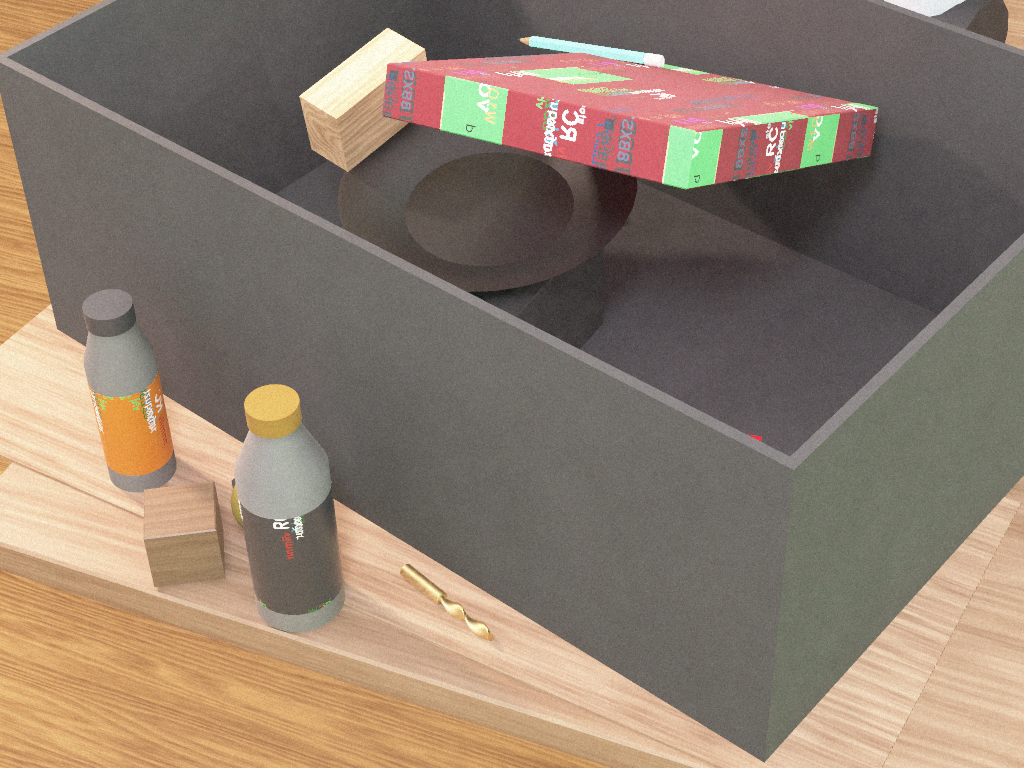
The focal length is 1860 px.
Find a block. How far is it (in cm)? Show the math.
Pixel: (184, 534)
Edge pixels: (177, 486), (189, 582)
Size in the image = √((189 - 177)² + (582 - 486)²) = 97 px
Real size ≈ 5.8 cm
Distance from the camera = focal length · real size / size in the image = 1860 · 5.8 / 97 = 111.2 cm
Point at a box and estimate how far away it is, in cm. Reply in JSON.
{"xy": [631, 116], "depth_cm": 103.1}
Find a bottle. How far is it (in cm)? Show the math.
Pixel: (288, 514)
Edge pixels: (241, 515), (333, 500)
Size in the image = √((333 - 241)² + (515 - 500)²) = 93 px
Real size ≈ 5.2 cm
Distance from the camera = focal length · real size / size in the image = 1860 · 5.2 / 93 = 104.0 cm
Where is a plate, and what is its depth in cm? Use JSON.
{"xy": [482, 208], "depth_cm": 123.7}
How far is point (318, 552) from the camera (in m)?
1.056
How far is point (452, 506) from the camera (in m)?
1.084
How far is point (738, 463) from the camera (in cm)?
89.1
